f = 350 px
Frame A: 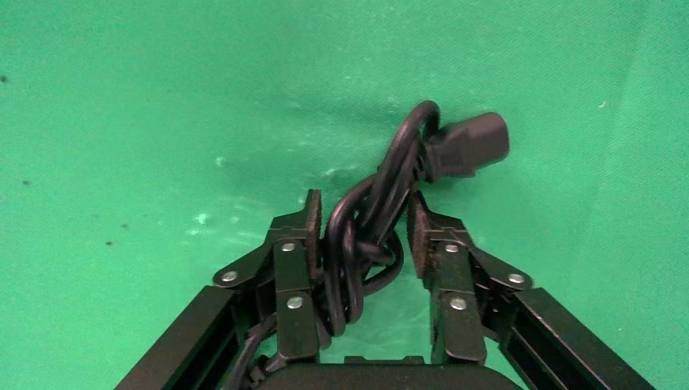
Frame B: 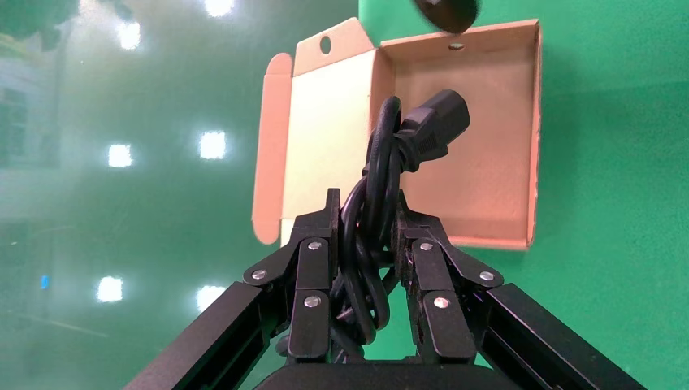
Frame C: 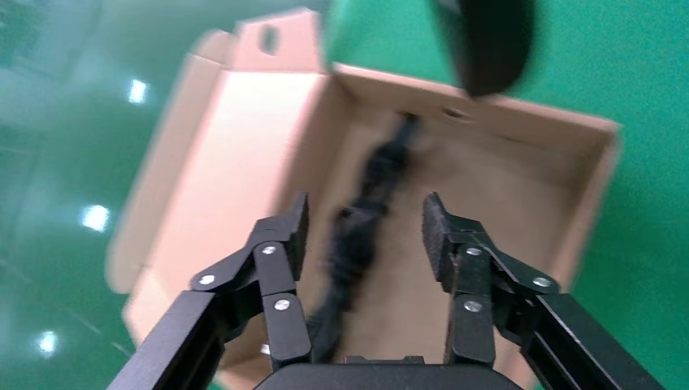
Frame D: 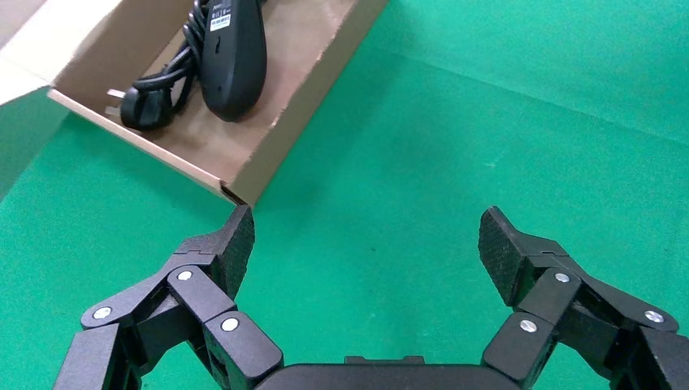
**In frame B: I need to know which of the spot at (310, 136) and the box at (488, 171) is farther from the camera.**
the spot at (310, 136)

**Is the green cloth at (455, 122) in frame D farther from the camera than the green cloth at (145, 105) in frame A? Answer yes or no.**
yes

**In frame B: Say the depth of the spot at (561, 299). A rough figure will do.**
14 inches

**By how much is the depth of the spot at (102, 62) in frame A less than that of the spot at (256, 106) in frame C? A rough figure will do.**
5 inches

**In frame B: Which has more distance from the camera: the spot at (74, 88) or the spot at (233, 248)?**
the spot at (74, 88)

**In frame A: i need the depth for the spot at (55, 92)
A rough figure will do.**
6 inches

